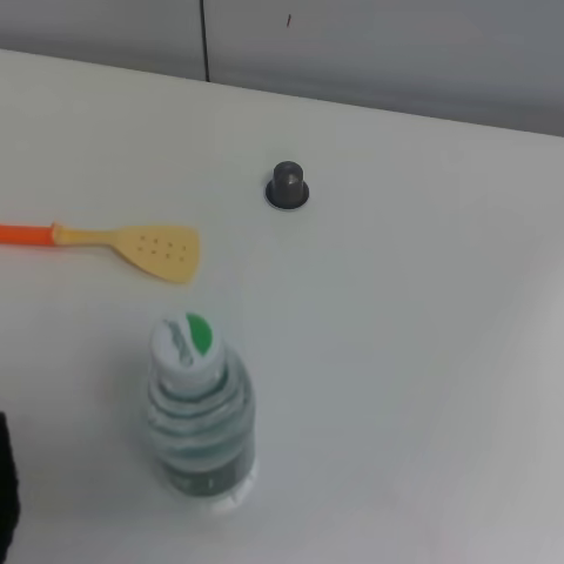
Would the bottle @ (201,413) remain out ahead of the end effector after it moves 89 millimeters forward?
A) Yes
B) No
A
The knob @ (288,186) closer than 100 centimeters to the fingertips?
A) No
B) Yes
B
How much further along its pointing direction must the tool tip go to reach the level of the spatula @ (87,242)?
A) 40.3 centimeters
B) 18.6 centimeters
A
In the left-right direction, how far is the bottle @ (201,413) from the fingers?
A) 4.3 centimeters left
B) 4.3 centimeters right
A
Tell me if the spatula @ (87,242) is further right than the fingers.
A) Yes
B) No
B
